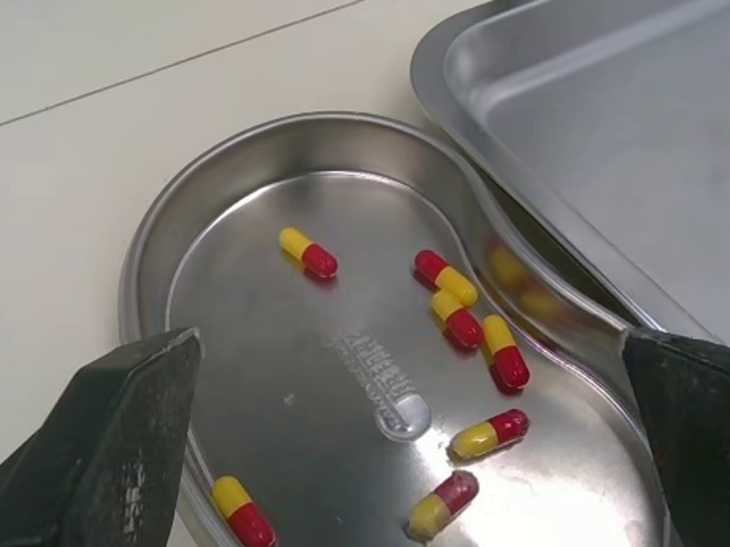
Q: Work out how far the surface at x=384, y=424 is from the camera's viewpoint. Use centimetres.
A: 16.4 cm.
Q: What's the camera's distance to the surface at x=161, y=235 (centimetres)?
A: 17.7 cm.
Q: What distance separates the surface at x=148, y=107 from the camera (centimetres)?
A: 24.4 cm.
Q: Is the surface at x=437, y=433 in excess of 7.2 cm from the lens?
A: Yep.
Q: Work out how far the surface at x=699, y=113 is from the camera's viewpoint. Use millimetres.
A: 243 mm.
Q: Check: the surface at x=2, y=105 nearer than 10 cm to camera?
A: Nope.
